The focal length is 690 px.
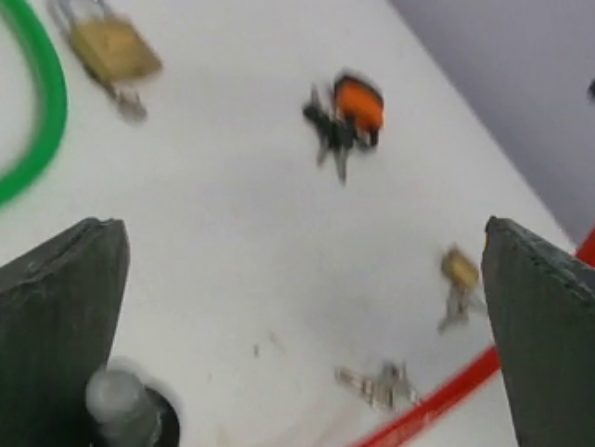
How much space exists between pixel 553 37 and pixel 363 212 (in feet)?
1.363

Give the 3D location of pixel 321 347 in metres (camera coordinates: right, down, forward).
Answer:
(0.013, 0.067, 0.389)

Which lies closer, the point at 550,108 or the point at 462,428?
the point at 462,428

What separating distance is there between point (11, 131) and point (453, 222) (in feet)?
1.232

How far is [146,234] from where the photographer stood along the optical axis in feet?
1.154

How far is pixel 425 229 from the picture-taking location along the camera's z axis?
54.7cm

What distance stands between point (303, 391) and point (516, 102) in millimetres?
561

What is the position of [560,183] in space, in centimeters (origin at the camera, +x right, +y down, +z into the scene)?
(30.2, -4.6, 78.8)

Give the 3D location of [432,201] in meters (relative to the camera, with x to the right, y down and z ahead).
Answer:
(0.114, -0.019, 0.583)

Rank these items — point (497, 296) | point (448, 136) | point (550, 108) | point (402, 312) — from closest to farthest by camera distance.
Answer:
1. point (497, 296)
2. point (402, 312)
3. point (448, 136)
4. point (550, 108)

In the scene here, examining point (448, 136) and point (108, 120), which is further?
point (448, 136)

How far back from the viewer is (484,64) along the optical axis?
2.698 ft

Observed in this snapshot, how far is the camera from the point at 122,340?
30.7 cm

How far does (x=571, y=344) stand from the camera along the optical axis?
3.90 inches

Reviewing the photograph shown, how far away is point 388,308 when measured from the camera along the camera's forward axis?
452mm

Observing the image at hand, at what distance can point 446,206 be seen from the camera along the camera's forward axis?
0.594 metres

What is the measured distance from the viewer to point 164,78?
0.439 m

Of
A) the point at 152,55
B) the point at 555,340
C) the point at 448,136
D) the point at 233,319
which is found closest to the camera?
the point at 555,340

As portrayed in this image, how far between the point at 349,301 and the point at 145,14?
239 mm

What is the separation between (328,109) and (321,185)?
9.8cm

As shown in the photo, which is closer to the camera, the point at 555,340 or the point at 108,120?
the point at 555,340

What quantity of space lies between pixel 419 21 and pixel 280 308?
59.2 centimetres

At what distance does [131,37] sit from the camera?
1.350 ft
